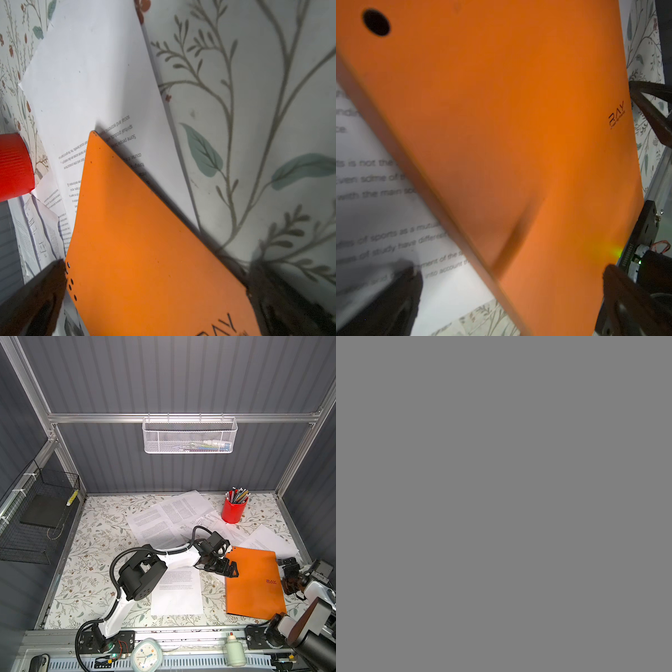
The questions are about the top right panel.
To be in line with the folder at (504,130), the fingertips should slide 0.3 cm left.
From the lens, the small dark logo at (616,114) is about 20.1 cm away.
The forward distance from the fingertips along the gripper's pointing direction to the folder at (504,130) is 3.9 cm.
According to the wrist camera, the folder at (504,130) sits relative to the claw's center line at 5.8 cm up.
